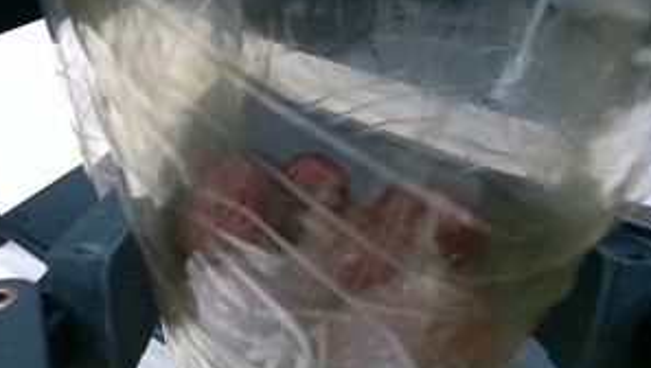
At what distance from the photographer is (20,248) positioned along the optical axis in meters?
0.244

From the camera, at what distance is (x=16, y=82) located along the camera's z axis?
0.370 metres

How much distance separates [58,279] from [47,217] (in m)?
0.213

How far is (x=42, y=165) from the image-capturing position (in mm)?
295

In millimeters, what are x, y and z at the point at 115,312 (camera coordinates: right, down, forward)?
(-31, 19, 69)

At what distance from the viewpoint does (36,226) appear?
0.795 ft

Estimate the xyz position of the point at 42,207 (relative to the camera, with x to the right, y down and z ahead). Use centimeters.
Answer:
(-15.7, 1.3, 25.3)

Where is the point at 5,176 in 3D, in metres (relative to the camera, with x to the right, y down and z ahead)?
(-0.201, -0.005, 0.284)

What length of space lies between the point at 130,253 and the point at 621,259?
0.238ft

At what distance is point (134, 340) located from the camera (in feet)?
0.250

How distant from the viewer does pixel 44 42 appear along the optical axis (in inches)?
16.75

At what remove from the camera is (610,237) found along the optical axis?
0.077 metres

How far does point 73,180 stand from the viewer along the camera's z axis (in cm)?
27.1

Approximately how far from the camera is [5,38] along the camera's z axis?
1.408 ft

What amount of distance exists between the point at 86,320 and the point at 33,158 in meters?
0.282
